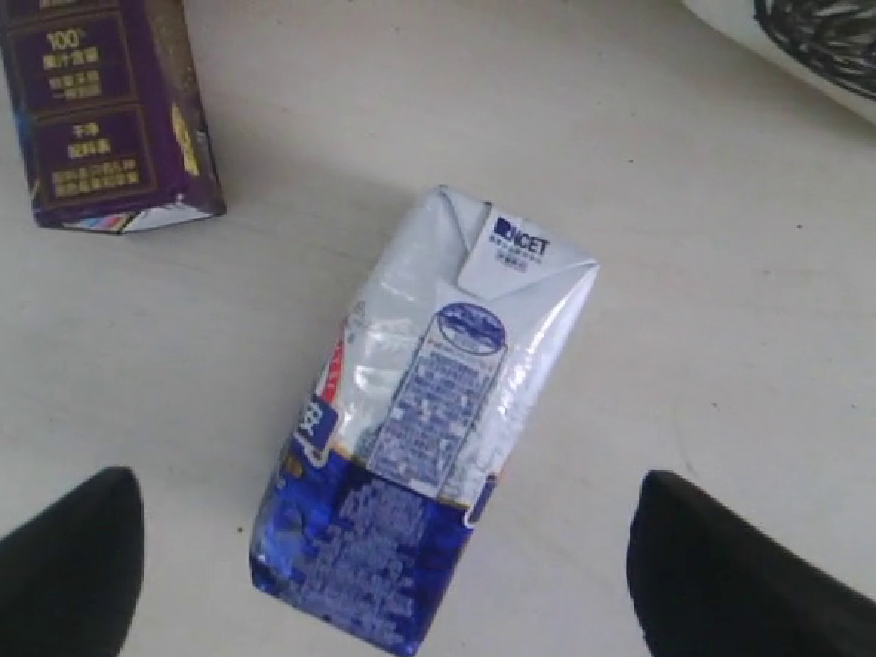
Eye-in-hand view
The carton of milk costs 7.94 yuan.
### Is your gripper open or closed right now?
My gripper is open, with its two dark fingers spread well apart.

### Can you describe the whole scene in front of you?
A white-and-blue carton lies on a pale surface near the middle of my view, and part of a dark purple carton shows at the top left. A white object with black scribble-like markings is partly visible at the top right. My two dark gripper fingers appear at the lower left and lower right.

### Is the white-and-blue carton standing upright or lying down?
Lying down

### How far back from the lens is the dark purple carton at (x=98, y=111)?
around 15.9 cm

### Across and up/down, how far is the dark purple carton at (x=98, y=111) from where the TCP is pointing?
left: 6.4 cm / up: 6.0 cm

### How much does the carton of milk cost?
The carton of milk costs 7.94 yuan.

